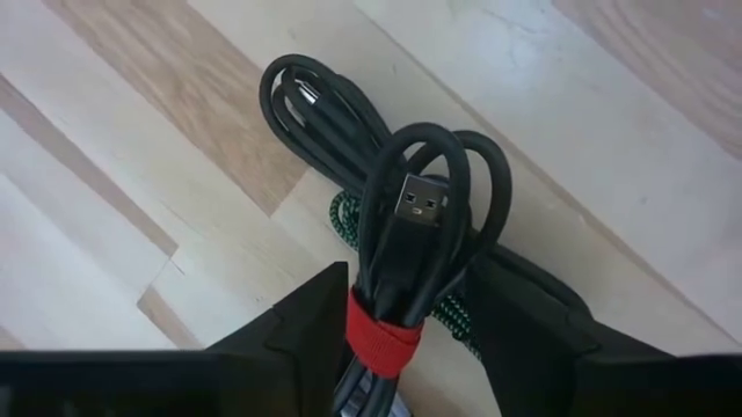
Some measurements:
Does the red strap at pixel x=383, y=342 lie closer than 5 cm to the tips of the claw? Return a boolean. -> True
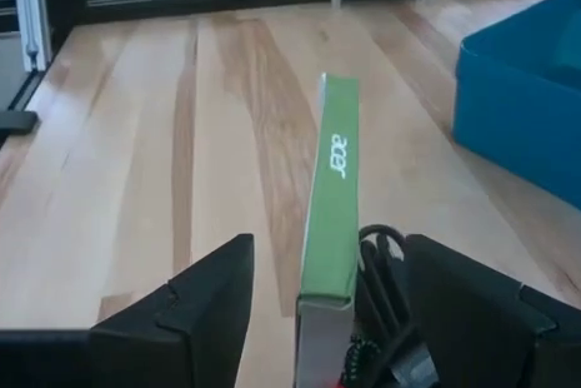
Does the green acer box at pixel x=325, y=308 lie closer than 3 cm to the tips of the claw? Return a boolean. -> True
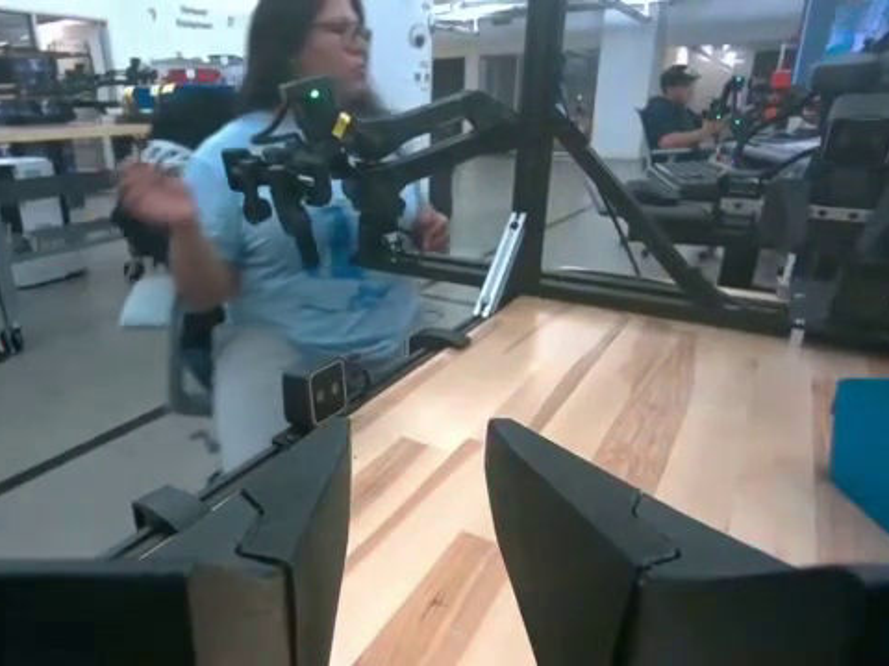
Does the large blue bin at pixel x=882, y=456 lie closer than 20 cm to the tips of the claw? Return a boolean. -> False
